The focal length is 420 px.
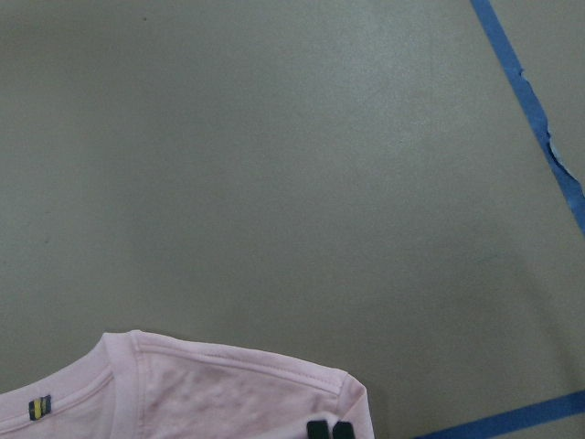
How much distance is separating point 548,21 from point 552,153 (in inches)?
3.28

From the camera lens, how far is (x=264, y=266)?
26.1 cm

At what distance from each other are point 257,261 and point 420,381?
0.379ft

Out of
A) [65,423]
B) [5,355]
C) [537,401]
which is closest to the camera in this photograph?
[537,401]

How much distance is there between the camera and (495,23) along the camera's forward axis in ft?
0.851

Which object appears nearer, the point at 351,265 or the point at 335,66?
the point at 351,265

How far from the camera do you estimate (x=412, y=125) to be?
0.847 feet

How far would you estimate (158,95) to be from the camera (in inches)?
11.86

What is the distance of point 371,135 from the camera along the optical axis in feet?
0.862

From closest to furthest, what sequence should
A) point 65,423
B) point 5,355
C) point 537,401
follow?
point 537,401 → point 65,423 → point 5,355

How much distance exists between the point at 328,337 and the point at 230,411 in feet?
0.235

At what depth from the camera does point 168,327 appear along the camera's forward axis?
0.267 m

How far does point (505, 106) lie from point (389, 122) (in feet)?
0.220

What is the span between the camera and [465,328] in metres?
0.231

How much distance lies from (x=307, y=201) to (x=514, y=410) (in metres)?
0.159

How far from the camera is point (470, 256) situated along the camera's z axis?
23.7 centimetres

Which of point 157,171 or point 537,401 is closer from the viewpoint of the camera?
point 537,401

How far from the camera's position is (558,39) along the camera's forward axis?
0.250 metres

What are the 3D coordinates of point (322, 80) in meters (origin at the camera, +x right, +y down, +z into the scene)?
(0.019, -0.090, 0.277)

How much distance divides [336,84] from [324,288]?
131mm

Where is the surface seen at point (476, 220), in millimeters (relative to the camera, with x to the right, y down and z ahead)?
(104, 2, 240)

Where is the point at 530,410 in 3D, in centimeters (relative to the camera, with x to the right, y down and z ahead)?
(12.2, 9.9, 21.7)

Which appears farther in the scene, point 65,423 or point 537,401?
point 65,423
